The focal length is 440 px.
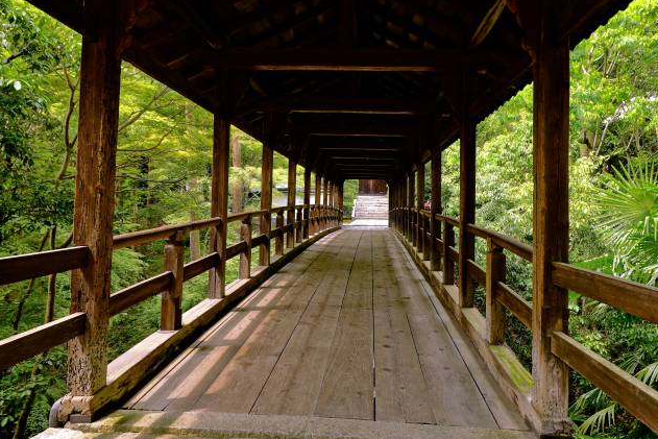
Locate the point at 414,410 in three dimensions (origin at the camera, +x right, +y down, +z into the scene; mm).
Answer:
(490, 1066, 2540)

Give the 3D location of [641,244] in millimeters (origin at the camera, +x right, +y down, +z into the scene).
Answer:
(2524, 199, 3439)

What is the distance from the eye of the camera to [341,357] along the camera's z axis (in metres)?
3.33

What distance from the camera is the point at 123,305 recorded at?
2.88 metres

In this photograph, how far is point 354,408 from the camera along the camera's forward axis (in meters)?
2.55

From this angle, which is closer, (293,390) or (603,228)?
(293,390)

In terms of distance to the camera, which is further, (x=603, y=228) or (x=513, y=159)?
(x=513, y=159)

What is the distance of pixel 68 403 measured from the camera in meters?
2.50

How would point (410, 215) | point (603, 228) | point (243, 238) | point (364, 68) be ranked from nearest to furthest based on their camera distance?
point (603, 228) → point (364, 68) → point (243, 238) → point (410, 215)

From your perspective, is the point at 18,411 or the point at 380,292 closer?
the point at 380,292

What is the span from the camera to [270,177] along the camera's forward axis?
731cm

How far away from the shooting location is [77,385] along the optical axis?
8.33ft

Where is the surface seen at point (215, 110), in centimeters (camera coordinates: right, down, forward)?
(-123, -121, 490)

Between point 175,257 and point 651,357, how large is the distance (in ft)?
14.1

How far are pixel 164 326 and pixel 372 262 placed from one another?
5.08 meters

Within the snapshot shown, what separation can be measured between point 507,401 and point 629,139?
11.3 meters

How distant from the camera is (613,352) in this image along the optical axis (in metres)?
5.34

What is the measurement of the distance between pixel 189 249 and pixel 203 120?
7810 mm

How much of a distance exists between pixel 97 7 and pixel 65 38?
3442mm

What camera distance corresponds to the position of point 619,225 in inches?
151

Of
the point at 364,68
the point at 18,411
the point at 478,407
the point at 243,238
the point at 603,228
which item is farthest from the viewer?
the point at 18,411

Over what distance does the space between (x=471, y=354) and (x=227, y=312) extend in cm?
248

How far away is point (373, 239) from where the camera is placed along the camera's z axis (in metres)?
13.4
